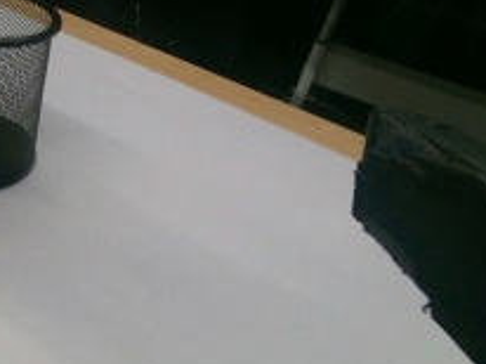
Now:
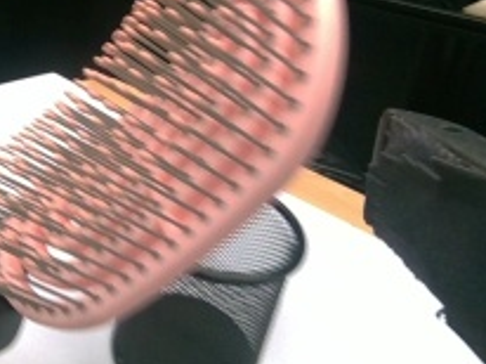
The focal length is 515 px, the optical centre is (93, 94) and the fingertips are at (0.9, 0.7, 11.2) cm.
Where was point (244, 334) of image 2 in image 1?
[22, 126]
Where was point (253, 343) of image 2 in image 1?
[31, 128]
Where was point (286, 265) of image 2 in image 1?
[42, 33]
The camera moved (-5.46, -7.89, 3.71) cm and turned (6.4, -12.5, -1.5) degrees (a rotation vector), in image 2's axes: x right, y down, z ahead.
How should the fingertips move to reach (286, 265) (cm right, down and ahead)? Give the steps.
Same point in image 1: (42, 33)
Lens distortion: small
Without the rotation = (42, 33) rotated by (-6.4, 12.5, 1.5) degrees = (156, 91)
Shift in y = 91 - 265 = -174 px
Pixels from centre = 91 - 94 = -3 px
Depth = (focal length * move down - pixels from centre * move ahead) / shift = (515 * (-7.89) - (-3) * 3.71) / (-174) = (-4063.35 - (-11.13)) / (-174) = -4052.22 / (-174) = 23.3 cm
Right of the camera = (x - centre x) * depth / focal length = (286 - 93) * 23.3 / 515 = 8.7 cm
Down from the camera = (y - centre y) * depth / focal length = (265 - 94) * 23.3 / 515 = 7.7 cm
Offset = (right, down, depth) - fingertips = (8.7, 7.7, 23.3) - (0.9, 0.7, 11.2) = (7.8, 7.0, 12.1) cm
Would the fingertips close on that exact spot? no
